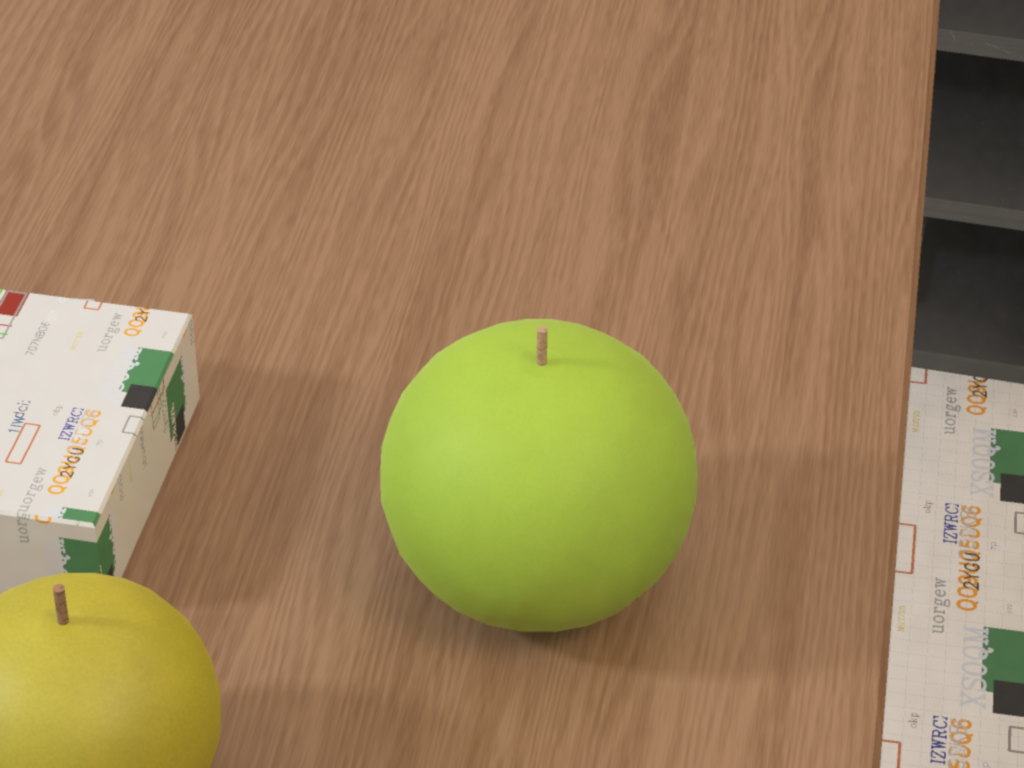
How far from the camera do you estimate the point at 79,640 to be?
1.804ft

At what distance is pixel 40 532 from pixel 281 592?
0.063 meters

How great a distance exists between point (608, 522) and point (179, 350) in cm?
14.3

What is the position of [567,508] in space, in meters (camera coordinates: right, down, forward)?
(0.013, 0.029, 0.589)

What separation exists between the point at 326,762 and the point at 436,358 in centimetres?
10.0

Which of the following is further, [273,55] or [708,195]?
[273,55]

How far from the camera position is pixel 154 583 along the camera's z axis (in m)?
0.647

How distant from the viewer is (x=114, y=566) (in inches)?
25.17

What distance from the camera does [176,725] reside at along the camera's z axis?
55.3cm

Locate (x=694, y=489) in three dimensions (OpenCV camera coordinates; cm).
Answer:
(4.4, 2.5, 61.8)

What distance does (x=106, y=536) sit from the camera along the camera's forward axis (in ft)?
2.064

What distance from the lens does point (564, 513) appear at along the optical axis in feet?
1.932

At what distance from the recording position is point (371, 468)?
681mm

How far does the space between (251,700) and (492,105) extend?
0.858ft

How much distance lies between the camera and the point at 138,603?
1.850 ft

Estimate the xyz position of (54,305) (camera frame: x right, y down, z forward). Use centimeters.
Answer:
(-12.2, -2.1, 68.2)

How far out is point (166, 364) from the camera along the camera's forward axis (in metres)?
0.665

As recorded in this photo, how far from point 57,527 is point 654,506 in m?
0.145

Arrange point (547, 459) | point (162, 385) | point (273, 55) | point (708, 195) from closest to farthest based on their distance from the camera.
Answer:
point (547, 459) < point (162, 385) < point (708, 195) < point (273, 55)

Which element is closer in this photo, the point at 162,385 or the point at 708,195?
the point at 162,385

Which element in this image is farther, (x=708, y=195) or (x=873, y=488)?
(x=708, y=195)

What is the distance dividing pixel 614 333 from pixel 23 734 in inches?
9.57

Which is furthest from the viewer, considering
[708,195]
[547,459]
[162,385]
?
[708,195]
